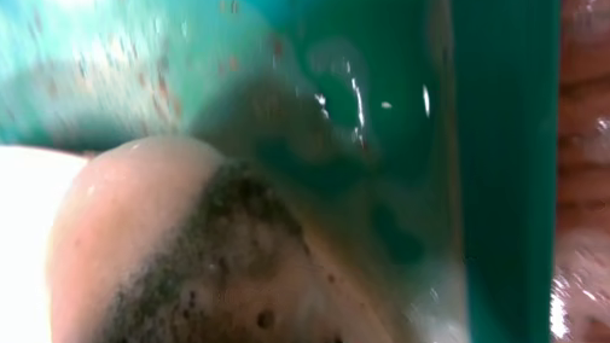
Seen from the camera, the spot at pixel (449, 273) lies at a depth of 3.5 inches.
The distance from the camera to the spot at pixel (370, 53) is 3.0 inches.
In the real scene, the spot at pixel (370, 53) and the spot at pixel (449, 273) are separated by 2.0 inches, point to point.
Seen from the camera, the spot at pixel (384, 4) lies at a depth of 2.9 inches.
Along the camera's viewing axis, the spot at pixel (344, 0) is 2.9 inches out.
